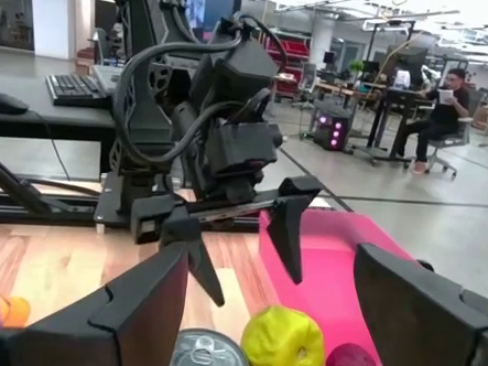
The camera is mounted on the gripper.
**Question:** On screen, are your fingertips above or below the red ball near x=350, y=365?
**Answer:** above

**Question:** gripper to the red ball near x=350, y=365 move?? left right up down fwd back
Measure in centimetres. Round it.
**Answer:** 9 to the right, 20 down, 15 forward

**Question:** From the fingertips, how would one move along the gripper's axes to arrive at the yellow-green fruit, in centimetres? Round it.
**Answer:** 3 to the right, 16 down, 15 forward

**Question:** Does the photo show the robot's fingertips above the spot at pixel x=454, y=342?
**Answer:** yes

